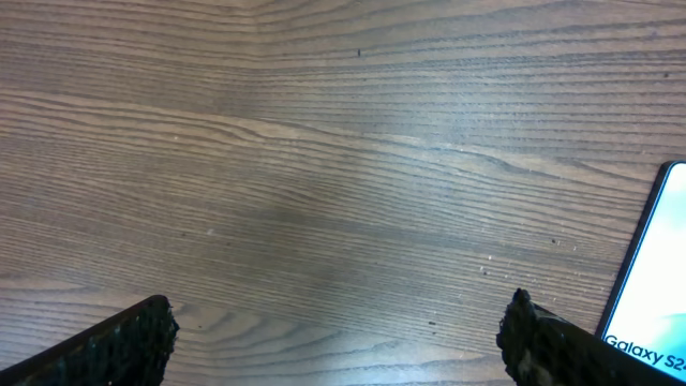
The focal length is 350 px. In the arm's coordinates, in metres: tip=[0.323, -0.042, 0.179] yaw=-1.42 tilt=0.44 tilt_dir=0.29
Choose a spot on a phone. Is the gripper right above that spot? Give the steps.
Phone: pixel (641, 326)
Spot straight below the gripper: (357, 230)
Error right in the picture: about 0.217 m
Error up in the picture: about -0.067 m
Picture right, in the arm's axes = (cos(yaw), sin(yaw)) = (cos(-1.42), sin(-1.42)) = (0.150, -0.989)
Picture up, in the arm's axes = (-sin(yaw), cos(yaw)) = (0.989, 0.150)
Move = error right * picture right + error up * picture up = 0.217 * (0.150, -0.989) + (-0.067) * (0.989, 0.150) = (-0.034, -0.225) m
Target = tip + move = (0.323, -0.042) + (-0.034, -0.225) = (0.289, -0.267) m
Distance to move = sqrt((-0.034)^2 + (-0.225)^2) = 0.228 m
Lined up (within 0.02 m)? 0.228 >= 0.02, so no
